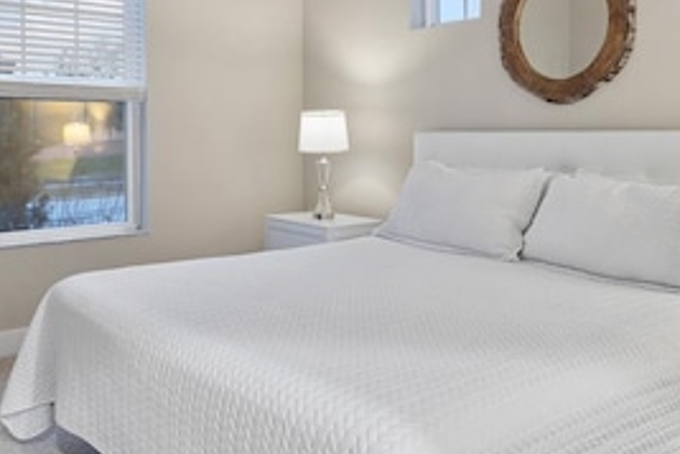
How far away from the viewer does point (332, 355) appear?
1.81 meters

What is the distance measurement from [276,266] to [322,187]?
159cm

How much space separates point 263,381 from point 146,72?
9.20 feet

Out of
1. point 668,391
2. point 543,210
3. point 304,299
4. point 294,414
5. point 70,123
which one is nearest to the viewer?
point 294,414

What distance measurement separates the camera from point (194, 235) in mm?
4397

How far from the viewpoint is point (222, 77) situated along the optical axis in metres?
4.40

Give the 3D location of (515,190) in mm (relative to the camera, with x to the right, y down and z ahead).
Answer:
(720, -162, 3062)

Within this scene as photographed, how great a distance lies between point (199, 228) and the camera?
14.5 feet

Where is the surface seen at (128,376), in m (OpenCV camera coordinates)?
(-0.58, 0.39, 2.09)

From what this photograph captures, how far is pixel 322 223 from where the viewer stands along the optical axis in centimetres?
407

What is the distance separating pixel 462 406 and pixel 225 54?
3.30 meters

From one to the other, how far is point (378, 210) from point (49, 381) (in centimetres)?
218

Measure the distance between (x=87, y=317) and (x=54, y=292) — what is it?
329 millimetres

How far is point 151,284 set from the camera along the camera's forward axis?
2512 millimetres

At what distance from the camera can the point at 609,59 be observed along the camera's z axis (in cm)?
308

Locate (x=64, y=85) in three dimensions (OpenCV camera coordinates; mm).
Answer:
(-1441, -748, 3827)

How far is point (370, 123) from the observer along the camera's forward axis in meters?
4.34

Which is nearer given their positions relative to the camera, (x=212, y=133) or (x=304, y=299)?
(x=304, y=299)

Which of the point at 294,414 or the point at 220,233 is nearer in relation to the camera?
the point at 294,414

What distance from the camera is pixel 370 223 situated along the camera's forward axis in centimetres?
413

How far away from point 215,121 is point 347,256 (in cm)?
174

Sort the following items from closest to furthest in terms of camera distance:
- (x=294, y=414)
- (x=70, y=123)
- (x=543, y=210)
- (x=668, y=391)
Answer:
(x=294, y=414), (x=668, y=391), (x=543, y=210), (x=70, y=123)

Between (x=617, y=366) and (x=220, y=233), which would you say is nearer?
(x=617, y=366)
